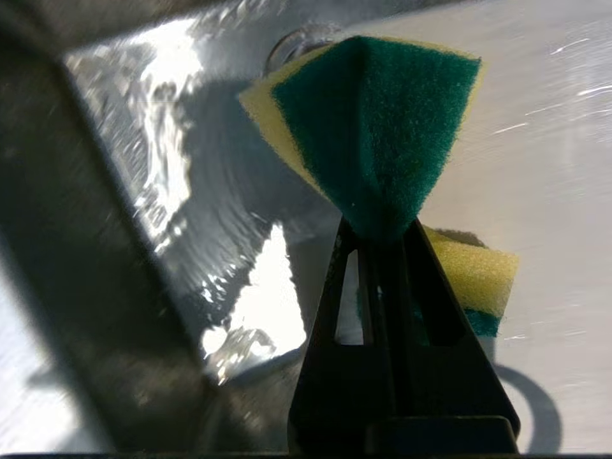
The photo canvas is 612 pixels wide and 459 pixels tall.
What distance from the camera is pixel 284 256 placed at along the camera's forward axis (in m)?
0.473

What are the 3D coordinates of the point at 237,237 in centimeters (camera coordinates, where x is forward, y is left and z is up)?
(47.1, 7.5, -0.9)

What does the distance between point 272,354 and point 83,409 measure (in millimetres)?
229

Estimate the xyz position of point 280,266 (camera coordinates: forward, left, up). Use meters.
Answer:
(0.471, 0.027, -0.041)

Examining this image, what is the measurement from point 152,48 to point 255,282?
0.269 meters

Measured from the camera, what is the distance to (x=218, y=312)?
455mm

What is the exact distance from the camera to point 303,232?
0.477 m

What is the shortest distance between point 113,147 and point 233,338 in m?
0.231

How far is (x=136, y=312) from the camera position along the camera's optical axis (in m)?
0.358

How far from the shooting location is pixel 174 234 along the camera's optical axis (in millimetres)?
454

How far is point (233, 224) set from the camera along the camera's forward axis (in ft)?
1.547

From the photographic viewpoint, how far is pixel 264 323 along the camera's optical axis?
460 mm

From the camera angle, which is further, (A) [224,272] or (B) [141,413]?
(A) [224,272]

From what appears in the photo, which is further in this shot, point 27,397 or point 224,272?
point 224,272

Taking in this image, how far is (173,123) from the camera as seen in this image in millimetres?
461

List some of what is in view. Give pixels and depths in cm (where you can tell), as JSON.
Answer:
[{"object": "green-and-yellow sponge", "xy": [380, 127]}, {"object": "dark sink", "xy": [144, 190], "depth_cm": 44.7}]

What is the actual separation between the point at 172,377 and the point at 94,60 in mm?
320

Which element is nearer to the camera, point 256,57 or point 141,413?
point 141,413
